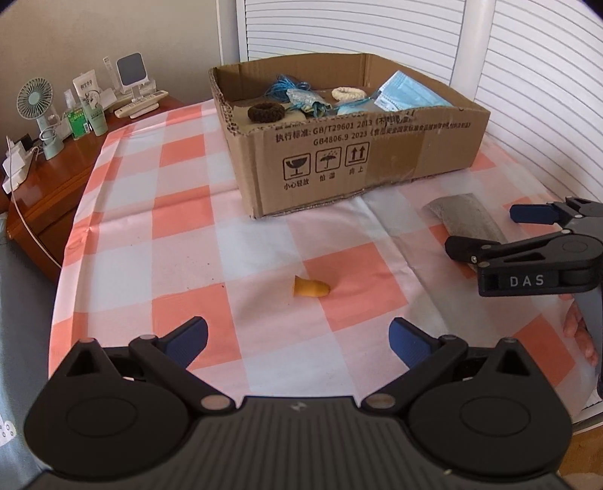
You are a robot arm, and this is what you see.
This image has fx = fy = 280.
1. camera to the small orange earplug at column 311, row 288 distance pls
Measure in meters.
0.177 meters
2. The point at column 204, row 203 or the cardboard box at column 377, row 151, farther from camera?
The point at column 204, row 203
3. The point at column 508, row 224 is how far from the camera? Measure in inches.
8.7 inches
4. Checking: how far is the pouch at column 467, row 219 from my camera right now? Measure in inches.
8.2 inches
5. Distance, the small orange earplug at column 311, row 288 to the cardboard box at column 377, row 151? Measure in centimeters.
12.0 centimeters
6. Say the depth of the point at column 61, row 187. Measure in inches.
14.6 inches
